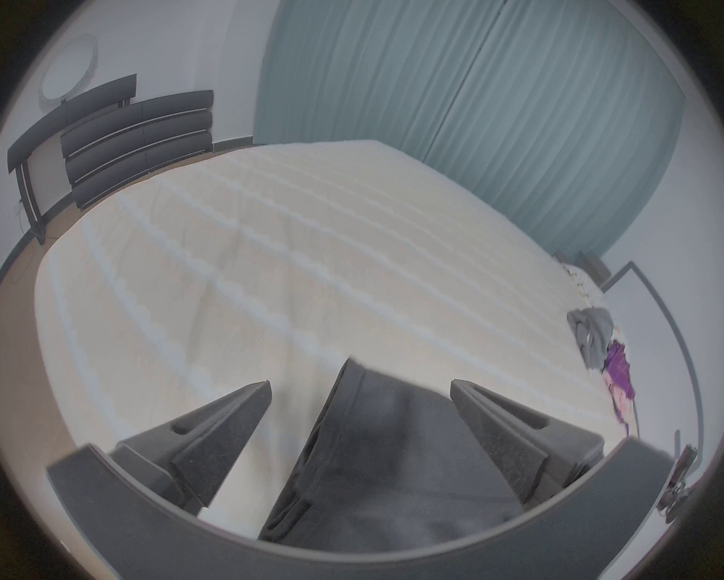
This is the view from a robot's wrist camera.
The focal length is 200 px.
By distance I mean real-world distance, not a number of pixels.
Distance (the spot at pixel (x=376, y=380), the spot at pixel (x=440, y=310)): 0.13 meters
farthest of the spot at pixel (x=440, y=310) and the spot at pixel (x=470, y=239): the spot at pixel (x=470, y=239)
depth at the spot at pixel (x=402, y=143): 1.17 meters
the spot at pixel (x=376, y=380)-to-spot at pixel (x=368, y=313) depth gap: 0.04 meters
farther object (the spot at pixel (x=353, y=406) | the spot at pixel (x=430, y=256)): the spot at pixel (x=430, y=256)
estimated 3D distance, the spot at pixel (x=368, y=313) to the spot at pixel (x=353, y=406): 0.10 meters
